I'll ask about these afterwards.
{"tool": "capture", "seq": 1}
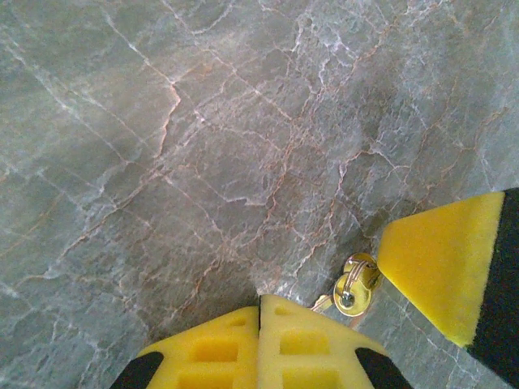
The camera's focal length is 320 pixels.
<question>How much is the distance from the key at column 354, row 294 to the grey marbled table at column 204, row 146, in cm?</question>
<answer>7</answer>
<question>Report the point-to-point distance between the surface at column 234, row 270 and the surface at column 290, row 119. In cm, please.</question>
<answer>5</answer>
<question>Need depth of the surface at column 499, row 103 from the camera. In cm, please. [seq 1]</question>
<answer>14</answer>
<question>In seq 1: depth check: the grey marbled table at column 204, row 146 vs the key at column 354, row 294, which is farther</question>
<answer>key</answer>
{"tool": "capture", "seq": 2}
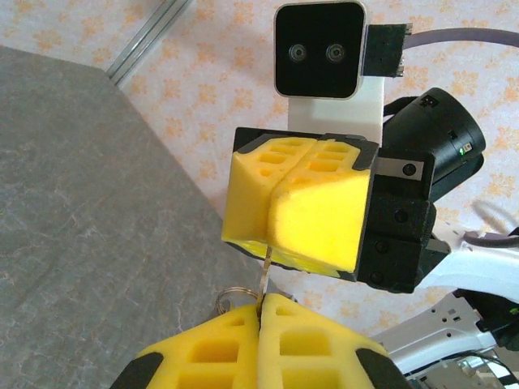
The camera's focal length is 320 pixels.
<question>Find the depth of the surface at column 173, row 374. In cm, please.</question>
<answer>6</answer>
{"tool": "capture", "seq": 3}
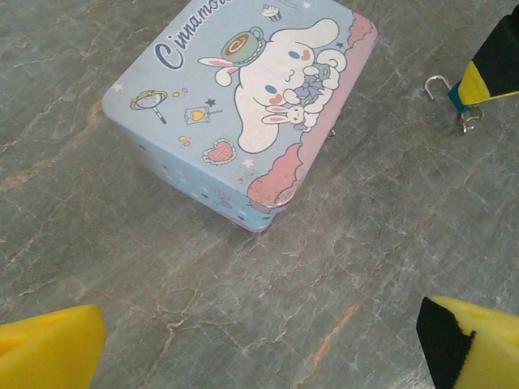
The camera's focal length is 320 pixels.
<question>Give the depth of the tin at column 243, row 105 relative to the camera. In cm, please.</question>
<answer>20</answer>
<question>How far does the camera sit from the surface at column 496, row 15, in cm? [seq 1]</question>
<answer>14</answer>
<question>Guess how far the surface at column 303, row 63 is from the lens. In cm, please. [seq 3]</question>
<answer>22</answer>
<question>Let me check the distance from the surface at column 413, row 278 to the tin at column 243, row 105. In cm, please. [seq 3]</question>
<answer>19</answer>
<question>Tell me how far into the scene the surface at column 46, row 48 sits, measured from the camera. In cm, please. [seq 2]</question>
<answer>62</answer>
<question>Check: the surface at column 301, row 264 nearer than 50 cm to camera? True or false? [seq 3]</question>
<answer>True</answer>
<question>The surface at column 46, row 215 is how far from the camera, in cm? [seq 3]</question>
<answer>23</answer>
